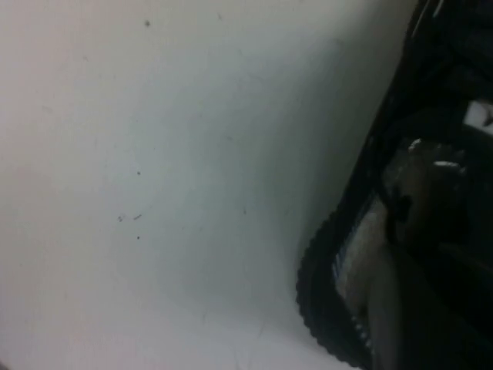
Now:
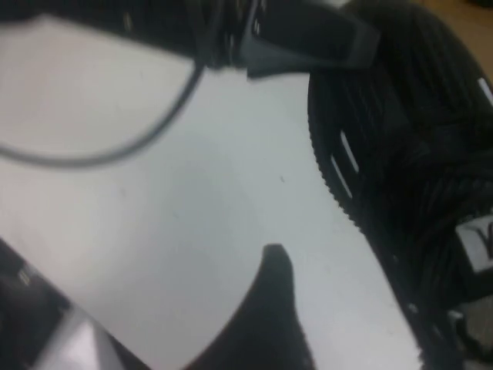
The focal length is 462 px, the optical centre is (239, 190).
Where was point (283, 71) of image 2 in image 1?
moved
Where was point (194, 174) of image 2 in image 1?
out of view
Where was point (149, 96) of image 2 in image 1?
out of view
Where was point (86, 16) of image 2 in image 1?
moved
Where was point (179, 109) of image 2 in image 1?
out of view
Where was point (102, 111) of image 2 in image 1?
out of view
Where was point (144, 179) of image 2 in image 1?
out of view
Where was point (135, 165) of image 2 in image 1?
out of view
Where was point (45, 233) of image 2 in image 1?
out of view
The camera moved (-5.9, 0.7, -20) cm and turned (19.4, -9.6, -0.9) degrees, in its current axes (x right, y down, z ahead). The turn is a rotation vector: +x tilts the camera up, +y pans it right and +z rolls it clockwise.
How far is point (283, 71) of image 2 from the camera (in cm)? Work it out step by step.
Same point in image 1: it moved, so can't triangulate
Depth by eye ≈ 27.5 cm
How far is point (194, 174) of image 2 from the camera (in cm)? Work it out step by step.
Same point in image 1: out of view, so can't triangulate
Depth by eye ≈ 57.1 cm
